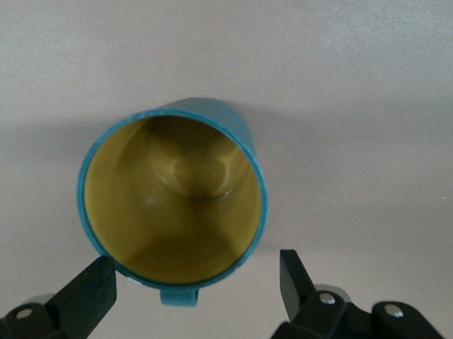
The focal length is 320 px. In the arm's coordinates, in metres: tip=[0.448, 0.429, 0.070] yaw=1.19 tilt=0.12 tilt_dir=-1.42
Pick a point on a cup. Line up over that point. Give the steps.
Cup: pixel (172, 194)
Going straight down, the gripper lands at: (197, 258)
Error right in the picture ~ -0.024 m
Error up in the picture ~ 0.019 m
Picture right, in the arm's axes = (cos(yaw), sin(yaw)) = (cos(1.19), sin(1.19)) = (0.372, 0.928)
Picture up, in the arm's axes = (-sin(yaw), cos(yaw)) = (-0.928, 0.372)
Move = error right * picture right + error up * picture up = -0.024 * (0.372, 0.928) + 0.019 * (-0.928, 0.372) = (-0.027, -0.015) m
Target = tip + move = (0.448, 0.429) + (-0.027, -0.015) = (0.421, 0.414) m
Distance to move = sqrt((-0.027)**2 + (-0.015)**2) = 0.031 m
Lined up before the move (within 0.02 m)? 0.031 >= 0.02, so no
